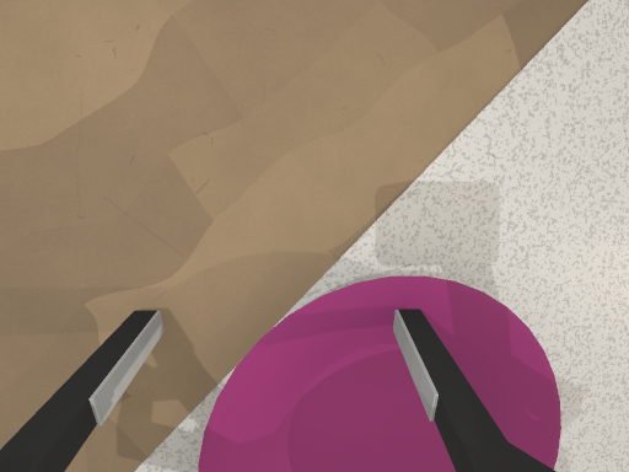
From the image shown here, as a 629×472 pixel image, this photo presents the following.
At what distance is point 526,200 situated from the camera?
132mm

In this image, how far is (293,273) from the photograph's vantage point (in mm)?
121

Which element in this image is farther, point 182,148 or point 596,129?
point 596,129

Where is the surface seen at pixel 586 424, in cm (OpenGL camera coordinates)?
(13.3, -9.2, -15.2)

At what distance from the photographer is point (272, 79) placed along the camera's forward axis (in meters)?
0.112

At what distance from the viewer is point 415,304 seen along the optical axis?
11.5cm

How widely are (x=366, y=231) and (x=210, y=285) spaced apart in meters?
0.064

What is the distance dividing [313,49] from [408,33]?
0.121 ft

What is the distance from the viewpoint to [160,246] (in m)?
0.113

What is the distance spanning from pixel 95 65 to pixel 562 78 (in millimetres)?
177

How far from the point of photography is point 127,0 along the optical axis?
0.102 metres

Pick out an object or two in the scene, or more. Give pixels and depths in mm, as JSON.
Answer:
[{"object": "plate", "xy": [365, 390], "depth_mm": 127}]

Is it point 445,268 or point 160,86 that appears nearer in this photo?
point 160,86

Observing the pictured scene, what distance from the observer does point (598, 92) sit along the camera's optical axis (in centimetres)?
13.2

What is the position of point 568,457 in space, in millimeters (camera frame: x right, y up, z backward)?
(125, -109, -153)

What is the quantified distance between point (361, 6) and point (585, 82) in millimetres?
99

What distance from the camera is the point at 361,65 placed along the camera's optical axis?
11.6cm
